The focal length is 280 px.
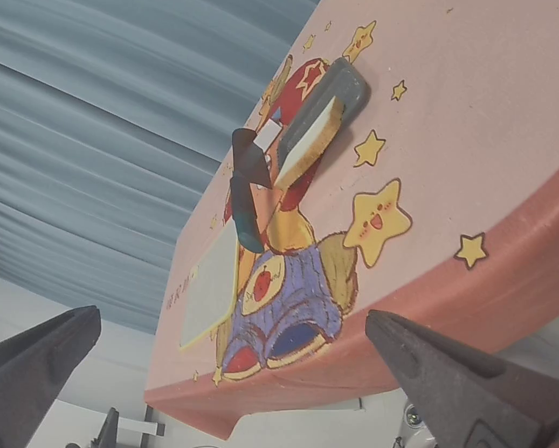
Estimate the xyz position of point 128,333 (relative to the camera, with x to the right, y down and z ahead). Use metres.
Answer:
(-1.887, 1.484, 3.247)

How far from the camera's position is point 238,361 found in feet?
1.042

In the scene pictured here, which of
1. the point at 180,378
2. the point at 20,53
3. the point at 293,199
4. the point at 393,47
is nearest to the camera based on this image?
the point at 393,47

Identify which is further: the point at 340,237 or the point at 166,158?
the point at 166,158

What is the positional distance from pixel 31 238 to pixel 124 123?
168.2 cm

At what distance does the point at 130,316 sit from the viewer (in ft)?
9.775

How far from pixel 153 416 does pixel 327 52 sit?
405.9cm

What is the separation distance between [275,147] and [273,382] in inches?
13.01

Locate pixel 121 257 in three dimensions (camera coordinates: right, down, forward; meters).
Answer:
(-1.240, 0.304, 2.026)

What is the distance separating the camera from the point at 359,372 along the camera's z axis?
0.224m

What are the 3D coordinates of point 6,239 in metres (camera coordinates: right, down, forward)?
(-2.491, 0.258, 1.881)

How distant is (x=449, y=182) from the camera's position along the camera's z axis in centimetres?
16.1

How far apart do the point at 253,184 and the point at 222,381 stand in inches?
12.05

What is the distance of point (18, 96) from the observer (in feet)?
3.067

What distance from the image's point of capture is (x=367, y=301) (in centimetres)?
19.3

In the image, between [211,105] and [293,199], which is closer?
[293,199]

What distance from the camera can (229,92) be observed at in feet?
3.618

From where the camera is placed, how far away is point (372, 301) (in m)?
0.190

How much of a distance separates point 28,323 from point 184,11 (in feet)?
12.564

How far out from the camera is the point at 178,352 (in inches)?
20.74

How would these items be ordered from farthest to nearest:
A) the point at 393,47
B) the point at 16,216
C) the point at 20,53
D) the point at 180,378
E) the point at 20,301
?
the point at 20,301 > the point at 16,216 > the point at 20,53 > the point at 180,378 > the point at 393,47

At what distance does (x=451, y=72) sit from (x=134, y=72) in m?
1.208

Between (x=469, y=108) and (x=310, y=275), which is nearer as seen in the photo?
(x=469, y=108)
